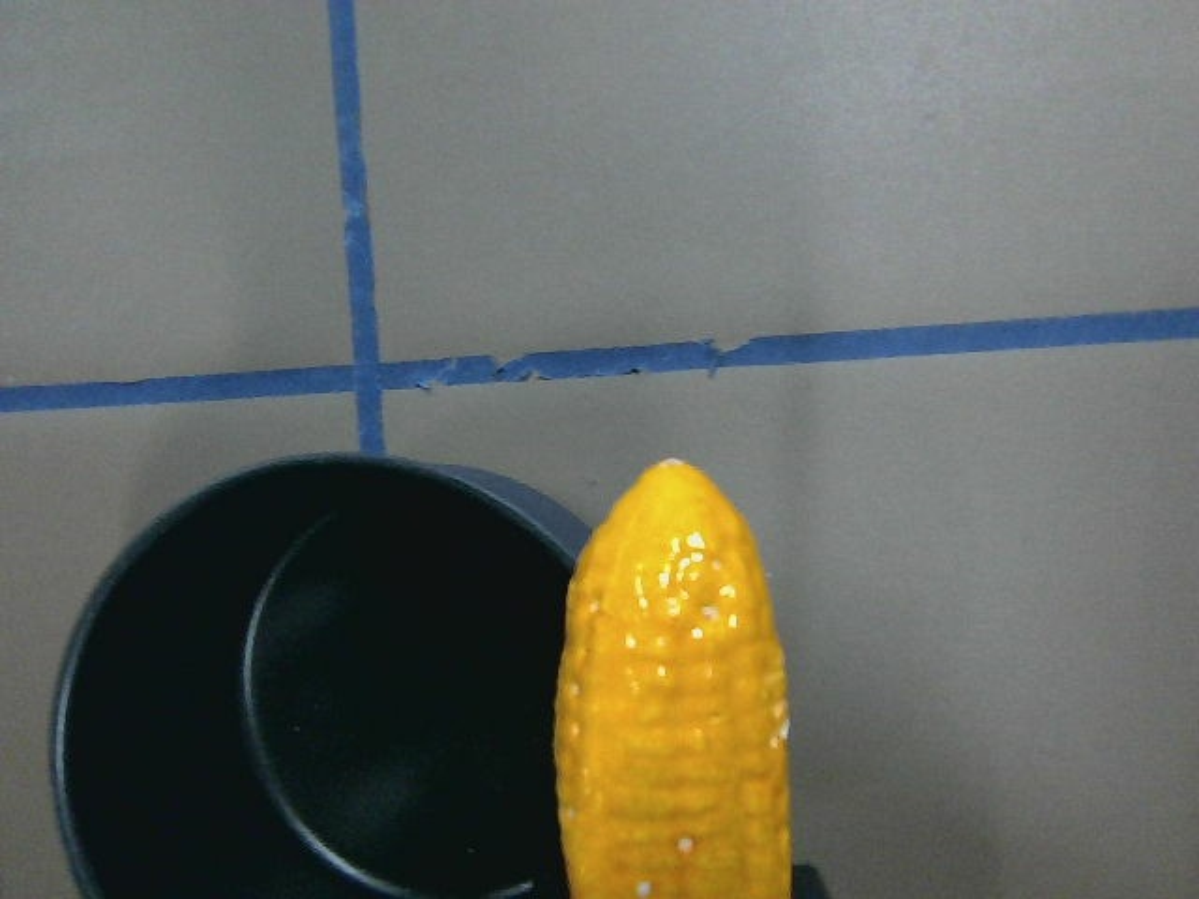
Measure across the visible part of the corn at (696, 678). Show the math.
Real size ≈ 3.7 cm
Edge pixels: (559, 681), (784, 677)
Apparent size = sqrt((784 - 559)^2 + (681 - 677)^2) = 225 px
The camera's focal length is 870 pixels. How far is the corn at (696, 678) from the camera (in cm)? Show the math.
Depth = focal length * real size / apparent size = 870 * 3.7 / 225 = 14.3 cm
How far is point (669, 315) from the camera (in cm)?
30.8
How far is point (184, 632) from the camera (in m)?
0.292
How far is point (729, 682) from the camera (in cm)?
13.6
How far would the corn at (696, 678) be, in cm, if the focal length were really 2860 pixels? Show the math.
Depth = focal length * real size / apparent size = 2860 * 3.7 / 225 = 47.0 cm
